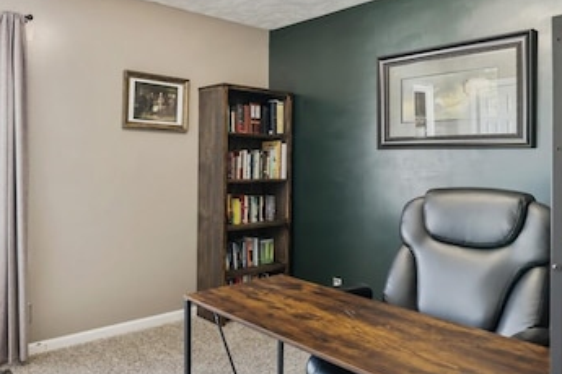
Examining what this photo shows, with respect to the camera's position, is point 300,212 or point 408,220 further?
point 300,212

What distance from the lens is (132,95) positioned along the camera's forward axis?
130 inches

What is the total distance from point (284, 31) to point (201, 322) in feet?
8.22

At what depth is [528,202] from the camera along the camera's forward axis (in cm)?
212

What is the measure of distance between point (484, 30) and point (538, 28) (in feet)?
0.91

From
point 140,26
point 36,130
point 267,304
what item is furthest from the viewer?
point 140,26

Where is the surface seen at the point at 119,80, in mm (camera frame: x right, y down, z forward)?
(-1140, -754, 3222)

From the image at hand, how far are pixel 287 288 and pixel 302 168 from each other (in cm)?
212

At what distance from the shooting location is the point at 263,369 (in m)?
2.87

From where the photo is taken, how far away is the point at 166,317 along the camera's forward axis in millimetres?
3597

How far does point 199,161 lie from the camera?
3.77 metres

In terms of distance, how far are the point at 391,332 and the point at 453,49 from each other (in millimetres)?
2182

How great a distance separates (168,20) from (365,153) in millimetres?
1774

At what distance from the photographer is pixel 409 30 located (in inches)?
133

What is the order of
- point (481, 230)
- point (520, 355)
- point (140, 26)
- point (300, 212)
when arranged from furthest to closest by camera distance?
point (300, 212), point (140, 26), point (481, 230), point (520, 355)

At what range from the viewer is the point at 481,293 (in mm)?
2069

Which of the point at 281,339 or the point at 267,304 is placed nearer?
the point at 281,339

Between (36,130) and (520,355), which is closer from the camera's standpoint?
(520,355)

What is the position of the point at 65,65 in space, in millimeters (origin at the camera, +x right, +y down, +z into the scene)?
(-1409, -796, 2936)

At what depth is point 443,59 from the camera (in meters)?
3.22

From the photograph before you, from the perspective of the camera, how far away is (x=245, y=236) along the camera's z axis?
405cm

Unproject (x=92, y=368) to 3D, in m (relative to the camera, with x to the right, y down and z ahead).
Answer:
(-1.12, 1.08, 2.75)

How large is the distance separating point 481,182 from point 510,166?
0.18m
